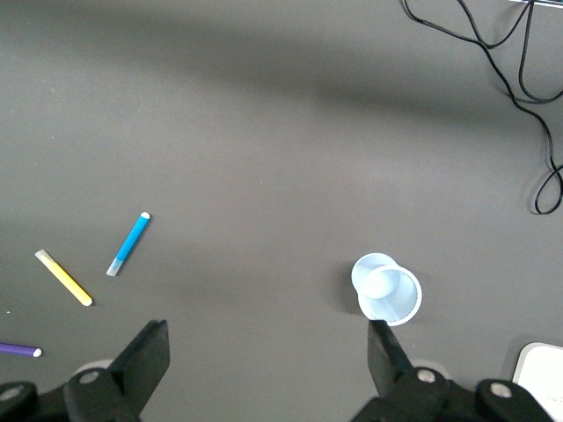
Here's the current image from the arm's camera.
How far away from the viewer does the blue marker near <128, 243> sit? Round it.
23 inches
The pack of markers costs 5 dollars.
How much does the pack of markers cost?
The pack of markers costs 5 dollars.
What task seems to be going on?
The robot seems to be picking up markers, perhaps to put them in the cup.
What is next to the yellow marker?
A blue marker is next to the yellow marker.
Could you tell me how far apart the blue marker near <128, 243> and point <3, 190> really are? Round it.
10 inches
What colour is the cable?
The cable is black.
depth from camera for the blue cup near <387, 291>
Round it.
22 inches
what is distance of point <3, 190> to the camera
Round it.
24 inches
